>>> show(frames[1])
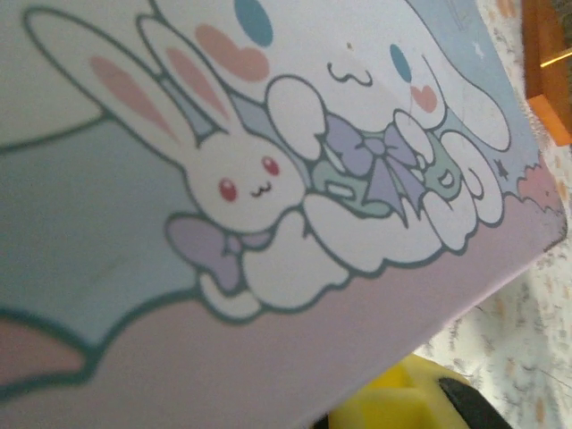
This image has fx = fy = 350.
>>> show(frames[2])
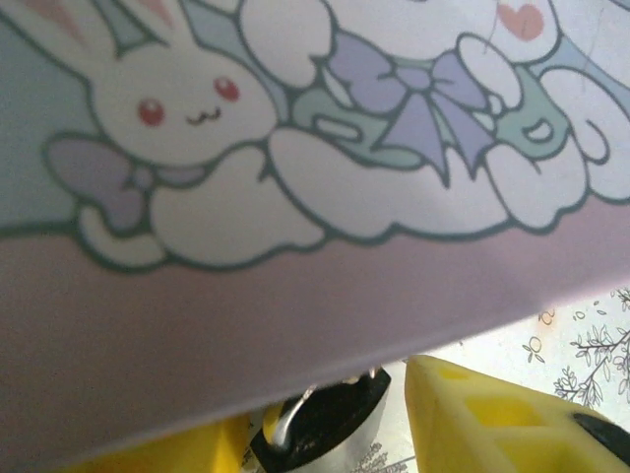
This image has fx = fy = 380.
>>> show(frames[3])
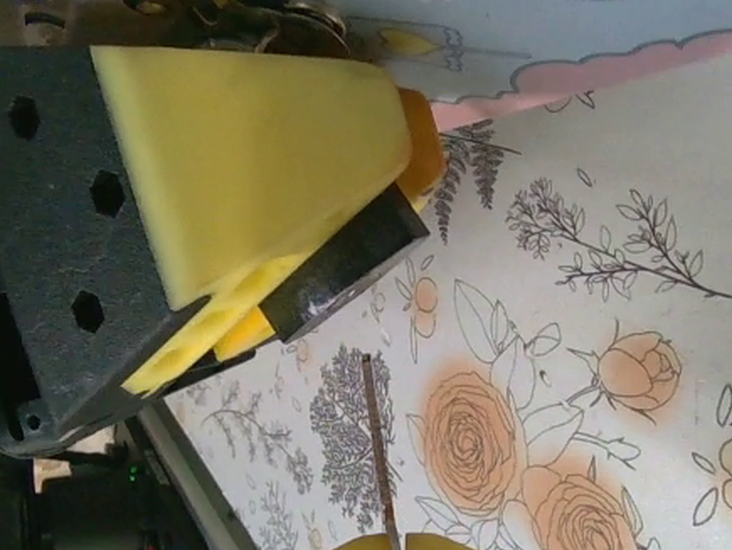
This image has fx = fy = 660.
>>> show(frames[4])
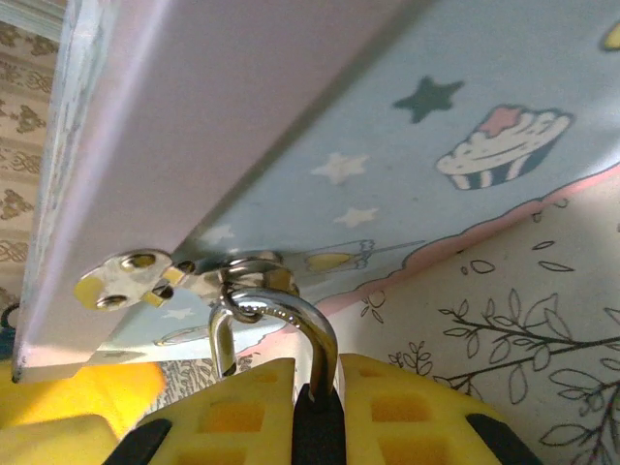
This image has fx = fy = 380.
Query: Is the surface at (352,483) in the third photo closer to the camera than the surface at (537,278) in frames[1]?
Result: yes
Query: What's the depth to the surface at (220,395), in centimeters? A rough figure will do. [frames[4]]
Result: 7
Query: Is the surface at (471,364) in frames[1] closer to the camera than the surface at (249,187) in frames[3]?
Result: no
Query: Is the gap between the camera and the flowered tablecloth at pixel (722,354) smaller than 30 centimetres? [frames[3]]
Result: yes
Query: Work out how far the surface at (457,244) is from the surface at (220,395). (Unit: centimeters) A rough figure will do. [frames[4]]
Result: 6
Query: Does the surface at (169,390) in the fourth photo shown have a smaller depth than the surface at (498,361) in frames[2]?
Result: no
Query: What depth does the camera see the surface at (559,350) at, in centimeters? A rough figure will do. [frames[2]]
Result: 14
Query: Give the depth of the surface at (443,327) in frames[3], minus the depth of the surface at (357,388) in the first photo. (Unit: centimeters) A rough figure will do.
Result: 12
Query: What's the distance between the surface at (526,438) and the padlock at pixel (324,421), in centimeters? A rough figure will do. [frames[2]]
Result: 4
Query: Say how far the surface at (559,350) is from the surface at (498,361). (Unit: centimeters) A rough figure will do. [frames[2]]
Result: 3
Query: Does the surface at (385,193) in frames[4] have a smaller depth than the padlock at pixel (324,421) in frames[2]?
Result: yes
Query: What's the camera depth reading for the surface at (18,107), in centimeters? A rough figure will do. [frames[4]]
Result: 60
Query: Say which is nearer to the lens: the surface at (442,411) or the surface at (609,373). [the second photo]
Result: surface at (442,411)
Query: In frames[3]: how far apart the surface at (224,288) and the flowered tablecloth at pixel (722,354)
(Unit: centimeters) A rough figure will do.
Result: 9
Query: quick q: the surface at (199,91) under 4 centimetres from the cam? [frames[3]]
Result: no
